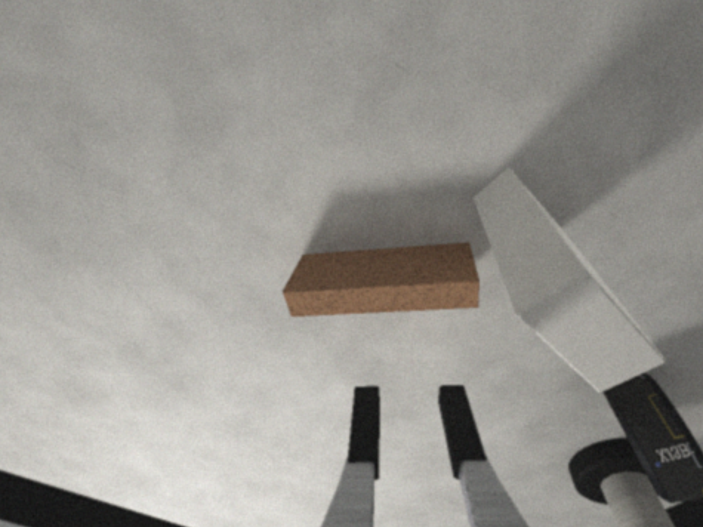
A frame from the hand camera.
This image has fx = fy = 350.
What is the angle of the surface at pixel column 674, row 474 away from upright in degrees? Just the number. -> 65
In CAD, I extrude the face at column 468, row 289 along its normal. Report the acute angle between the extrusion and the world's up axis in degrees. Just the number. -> 1
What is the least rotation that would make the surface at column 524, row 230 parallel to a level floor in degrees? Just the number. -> 90
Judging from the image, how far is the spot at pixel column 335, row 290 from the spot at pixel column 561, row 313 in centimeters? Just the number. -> 13
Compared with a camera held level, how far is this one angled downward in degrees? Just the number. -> 58
